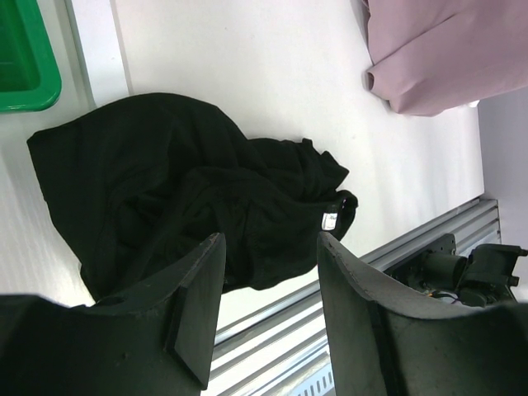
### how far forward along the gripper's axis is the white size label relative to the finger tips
12.3 cm from the fingertips.

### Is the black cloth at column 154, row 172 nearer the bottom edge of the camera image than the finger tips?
No.

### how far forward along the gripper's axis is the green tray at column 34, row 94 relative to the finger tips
9.7 cm from the fingertips.

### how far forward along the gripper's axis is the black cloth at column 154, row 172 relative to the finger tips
9.4 cm from the fingertips.

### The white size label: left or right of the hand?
Should be right.

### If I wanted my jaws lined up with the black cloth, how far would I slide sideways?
For the black cloth: 9.0 cm to the left.

